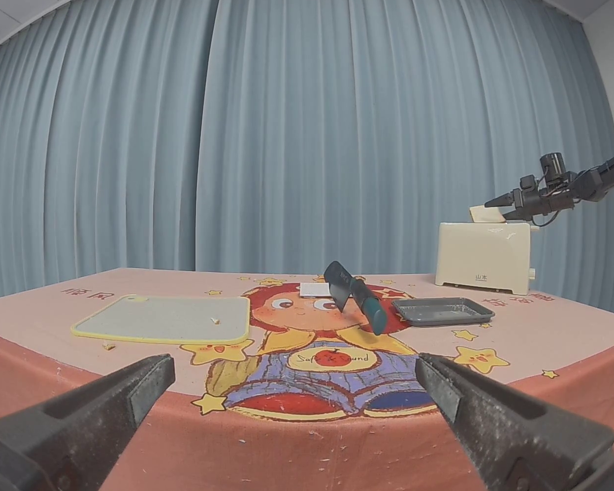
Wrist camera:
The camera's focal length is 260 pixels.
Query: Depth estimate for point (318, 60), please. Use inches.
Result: 45.1 inches
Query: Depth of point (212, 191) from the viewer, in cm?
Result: 118.3 centimeters
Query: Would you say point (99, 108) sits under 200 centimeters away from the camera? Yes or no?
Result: Yes
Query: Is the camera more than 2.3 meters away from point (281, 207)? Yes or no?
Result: No
